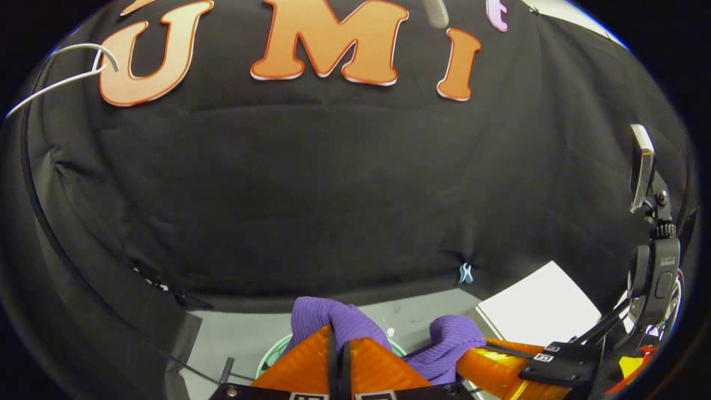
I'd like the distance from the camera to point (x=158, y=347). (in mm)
537
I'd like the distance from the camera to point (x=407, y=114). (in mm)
620
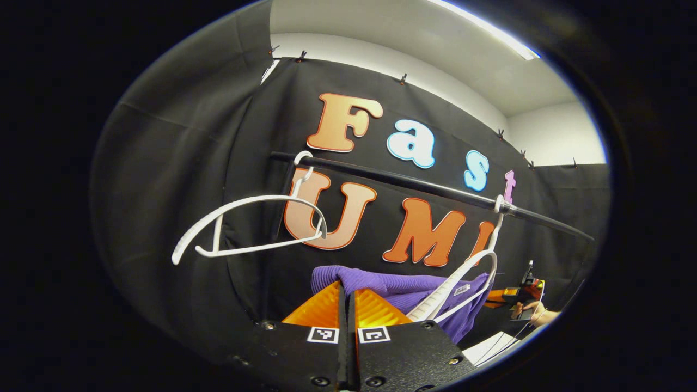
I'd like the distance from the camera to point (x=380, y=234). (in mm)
647
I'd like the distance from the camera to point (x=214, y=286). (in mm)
485
